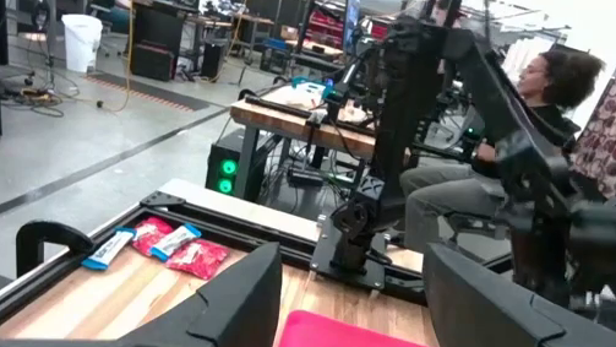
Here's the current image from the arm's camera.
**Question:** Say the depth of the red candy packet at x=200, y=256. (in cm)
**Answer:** The distance from the camera to the red candy packet at x=200, y=256 is 62.5 cm.

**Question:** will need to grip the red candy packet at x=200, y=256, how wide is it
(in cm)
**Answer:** The span of the red candy packet at x=200, y=256 from edge to edge is 7.2 cm.

